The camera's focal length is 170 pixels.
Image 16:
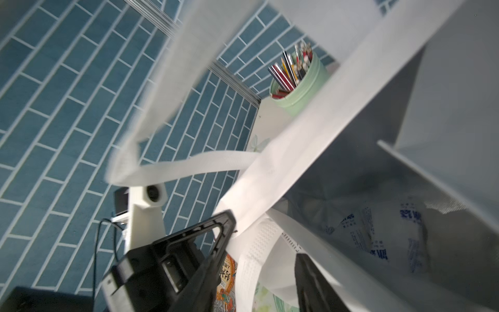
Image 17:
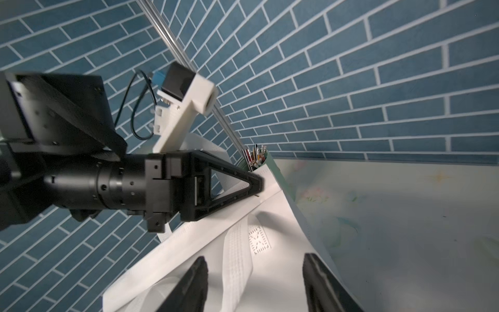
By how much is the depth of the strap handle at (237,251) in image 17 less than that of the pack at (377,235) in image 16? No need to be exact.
74 mm.

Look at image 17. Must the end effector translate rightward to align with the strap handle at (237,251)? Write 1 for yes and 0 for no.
0

